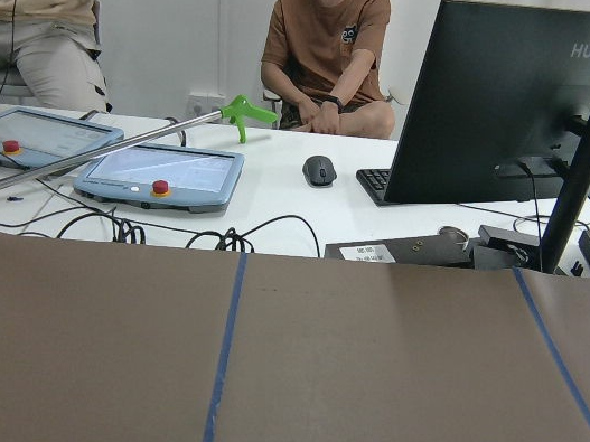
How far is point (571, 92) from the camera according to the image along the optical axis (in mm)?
751

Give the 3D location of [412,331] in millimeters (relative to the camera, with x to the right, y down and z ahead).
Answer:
(146, 138, 635)

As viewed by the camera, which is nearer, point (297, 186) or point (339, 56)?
point (297, 186)

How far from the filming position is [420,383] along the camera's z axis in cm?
56.8

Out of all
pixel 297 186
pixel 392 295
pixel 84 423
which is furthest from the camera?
pixel 297 186

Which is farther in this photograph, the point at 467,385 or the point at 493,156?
the point at 493,156

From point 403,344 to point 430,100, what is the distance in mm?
336

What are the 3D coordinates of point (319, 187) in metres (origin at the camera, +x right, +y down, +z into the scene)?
(0.054, -0.073, 1.131)

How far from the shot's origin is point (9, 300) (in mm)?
626

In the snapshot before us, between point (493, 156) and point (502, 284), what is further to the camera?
point (493, 156)

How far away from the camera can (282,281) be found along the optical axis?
27.42 inches

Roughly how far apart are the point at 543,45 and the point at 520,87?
6.3 cm

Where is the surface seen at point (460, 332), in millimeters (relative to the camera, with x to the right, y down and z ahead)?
(208, 141, 639)

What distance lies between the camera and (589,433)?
527mm

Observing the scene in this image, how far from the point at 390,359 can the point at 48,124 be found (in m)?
0.986

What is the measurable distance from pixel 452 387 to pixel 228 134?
91.3 centimetres

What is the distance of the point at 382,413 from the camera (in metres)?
0.530

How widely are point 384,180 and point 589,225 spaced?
0.451m

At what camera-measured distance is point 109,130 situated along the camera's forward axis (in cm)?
120.5

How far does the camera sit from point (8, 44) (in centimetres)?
155.5

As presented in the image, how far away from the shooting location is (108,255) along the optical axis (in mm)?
712

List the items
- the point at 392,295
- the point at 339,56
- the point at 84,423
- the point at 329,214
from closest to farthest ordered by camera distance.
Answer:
the point at 84,423 → the point at 392,295 → the point at 329,214 → the point at 339,56

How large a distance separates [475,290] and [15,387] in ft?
1.856
